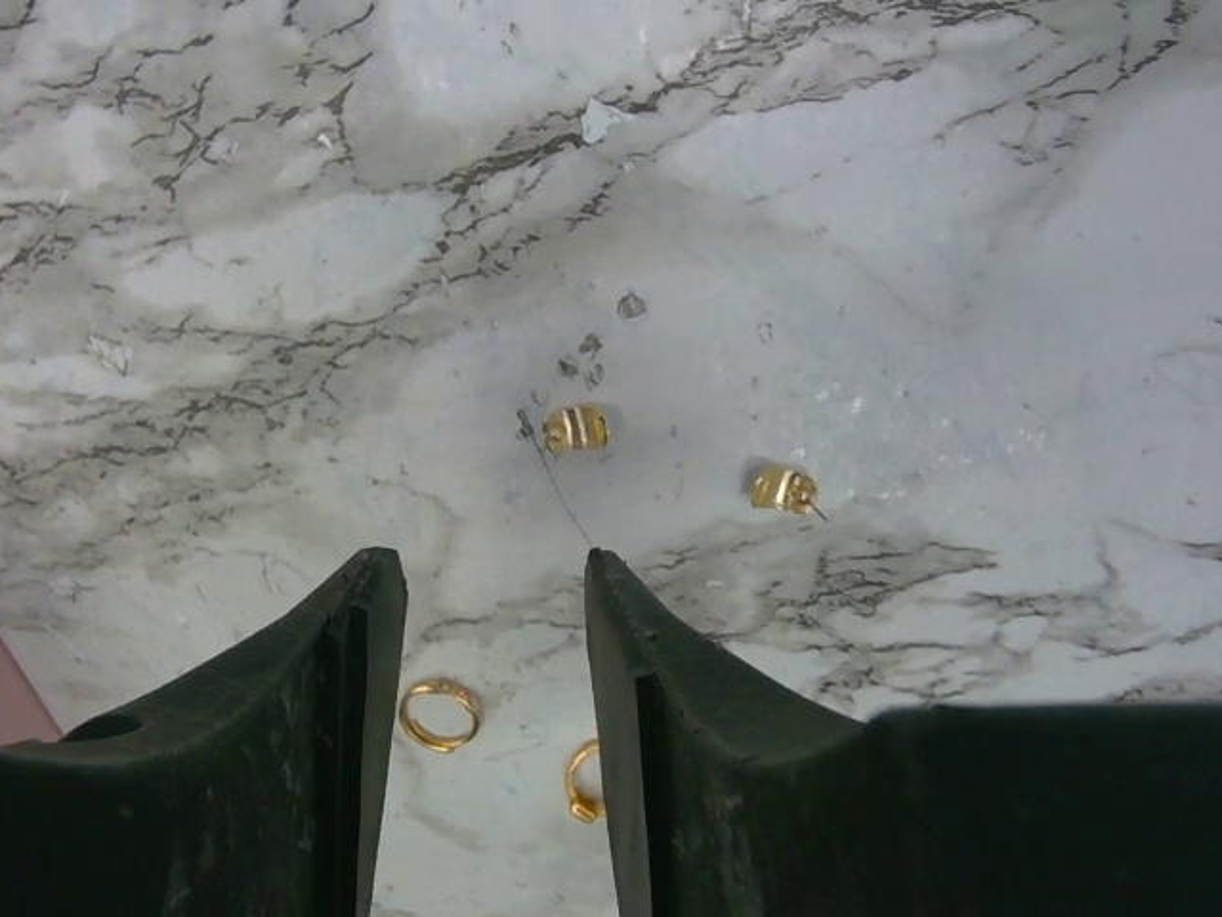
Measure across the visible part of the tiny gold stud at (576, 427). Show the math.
Actual size ≈ 1.4 cm
Opposite edges: (545, 432), (607, 424)
Size in the image = √((607 − 545)² + (432 − 424)²) = 63 px
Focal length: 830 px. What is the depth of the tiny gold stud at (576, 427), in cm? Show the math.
Distance = focal length × actual size ÷ size in the image = 830 × 1.4 ÷ 63 = 18.4 cm
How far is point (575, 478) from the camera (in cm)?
19.1
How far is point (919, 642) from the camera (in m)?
0.196
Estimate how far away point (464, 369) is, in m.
0.185
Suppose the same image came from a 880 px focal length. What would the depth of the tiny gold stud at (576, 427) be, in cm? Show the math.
Distance = focal length × actual size ÷ size in the image = 880 × 1.4 ÷ 63 = 19.6 cm
